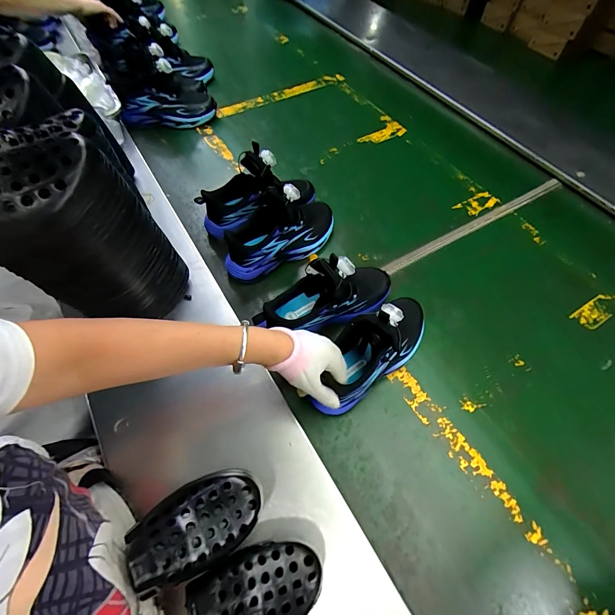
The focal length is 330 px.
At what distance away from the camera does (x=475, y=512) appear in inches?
16.54

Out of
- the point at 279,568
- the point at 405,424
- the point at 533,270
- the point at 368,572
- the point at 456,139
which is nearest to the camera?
the point at 279,568

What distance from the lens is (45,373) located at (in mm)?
295

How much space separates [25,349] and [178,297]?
0.280m

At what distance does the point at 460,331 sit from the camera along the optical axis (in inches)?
21.98

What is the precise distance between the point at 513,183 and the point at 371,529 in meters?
0.778

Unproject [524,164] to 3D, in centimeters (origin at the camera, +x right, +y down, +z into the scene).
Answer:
(48.1, -31.9, 73.8)

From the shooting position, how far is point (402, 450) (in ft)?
1.506

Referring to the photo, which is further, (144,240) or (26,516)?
(144,240)

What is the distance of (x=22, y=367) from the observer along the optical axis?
10.28 inches

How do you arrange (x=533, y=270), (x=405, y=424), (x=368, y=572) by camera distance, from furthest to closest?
(x=533, y=270) → (x=405, y=424) → (x=368, y=572)

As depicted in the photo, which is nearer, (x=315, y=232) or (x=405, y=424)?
(x=405, y=424)

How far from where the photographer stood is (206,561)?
0.308 meters

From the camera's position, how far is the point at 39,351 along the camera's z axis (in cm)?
29.0

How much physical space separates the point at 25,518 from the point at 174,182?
0.631m

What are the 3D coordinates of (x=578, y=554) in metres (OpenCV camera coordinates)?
(0.322, 0.293, 0.394)

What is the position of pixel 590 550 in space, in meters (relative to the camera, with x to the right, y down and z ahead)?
(0.337, 0.289, 0.395)

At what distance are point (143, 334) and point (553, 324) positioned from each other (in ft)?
2.071

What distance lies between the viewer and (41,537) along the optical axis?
0.694ft

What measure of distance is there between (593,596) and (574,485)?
0.373ft

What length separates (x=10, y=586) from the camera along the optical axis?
189mm

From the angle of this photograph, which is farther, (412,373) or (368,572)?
(412,373)

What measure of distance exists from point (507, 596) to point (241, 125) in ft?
3.340
